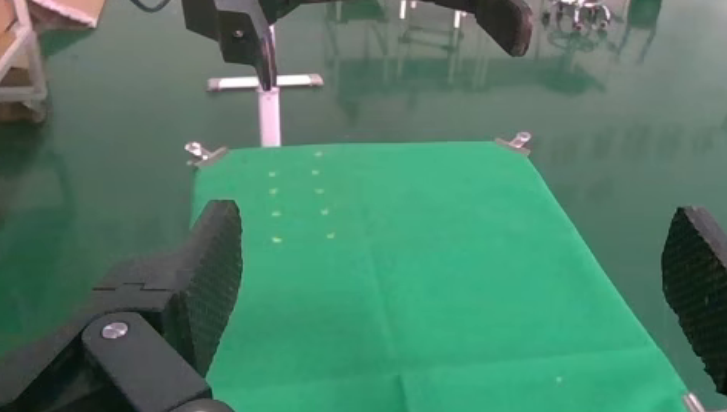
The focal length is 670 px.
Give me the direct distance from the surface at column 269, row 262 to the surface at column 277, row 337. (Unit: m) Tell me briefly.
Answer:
0.168 m
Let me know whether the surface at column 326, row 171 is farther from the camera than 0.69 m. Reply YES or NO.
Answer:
YES
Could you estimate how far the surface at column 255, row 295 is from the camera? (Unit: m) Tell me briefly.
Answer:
1.005 m from the camera.
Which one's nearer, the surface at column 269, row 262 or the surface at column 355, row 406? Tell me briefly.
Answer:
Looks like the surface at column 355, row 406.
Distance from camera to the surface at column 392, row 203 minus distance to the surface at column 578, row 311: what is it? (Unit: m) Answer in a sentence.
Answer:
I'd say 0.247 m.
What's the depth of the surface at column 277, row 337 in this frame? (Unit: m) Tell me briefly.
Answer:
Around 0.929 m.
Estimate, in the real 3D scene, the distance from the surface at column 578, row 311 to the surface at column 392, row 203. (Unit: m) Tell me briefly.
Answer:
Looks like 0.387 m.
